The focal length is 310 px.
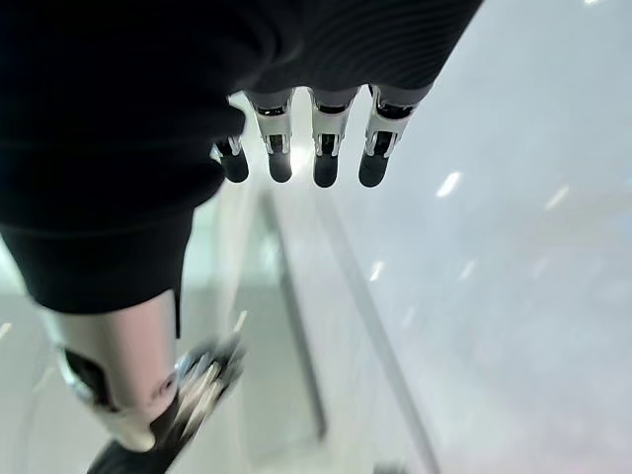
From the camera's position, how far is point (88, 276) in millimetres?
60

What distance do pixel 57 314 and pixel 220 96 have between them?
0.186 feet

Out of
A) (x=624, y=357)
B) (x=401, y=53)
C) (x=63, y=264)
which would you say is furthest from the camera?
(x=624, y=357)

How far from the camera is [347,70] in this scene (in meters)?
0.084

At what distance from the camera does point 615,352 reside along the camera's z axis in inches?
8.15

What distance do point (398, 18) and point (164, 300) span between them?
0.275 feet

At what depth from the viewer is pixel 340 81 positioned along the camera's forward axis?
0.296 ft

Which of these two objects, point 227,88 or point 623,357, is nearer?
point 227,88

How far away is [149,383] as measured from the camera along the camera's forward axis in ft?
0.296

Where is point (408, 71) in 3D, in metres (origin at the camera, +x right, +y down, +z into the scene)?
(0.031, -0.051, 0.090)

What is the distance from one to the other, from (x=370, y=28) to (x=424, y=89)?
0.042m

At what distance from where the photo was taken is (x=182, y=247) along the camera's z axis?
75 millimetres

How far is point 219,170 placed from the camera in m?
0.072

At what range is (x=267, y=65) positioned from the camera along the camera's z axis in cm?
7.0

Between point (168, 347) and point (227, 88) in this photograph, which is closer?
point (227, 88)

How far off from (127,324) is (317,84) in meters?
0.081

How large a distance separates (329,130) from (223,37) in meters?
0.119

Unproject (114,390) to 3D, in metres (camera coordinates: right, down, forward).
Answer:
(-0.051, 0.039, 0.086)

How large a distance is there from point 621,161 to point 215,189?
287 millimetres

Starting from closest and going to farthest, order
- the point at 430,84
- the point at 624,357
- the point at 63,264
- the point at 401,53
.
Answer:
1. the point at 63,264
2. the point at 401,53
3. the point at 430,84
4. the point at 624,357

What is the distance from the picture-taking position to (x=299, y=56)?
2.93 inches

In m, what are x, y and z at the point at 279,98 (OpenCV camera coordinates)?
(-0.007, -0.054, 0.110)

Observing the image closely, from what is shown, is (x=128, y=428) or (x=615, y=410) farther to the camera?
(x=615, y=410)
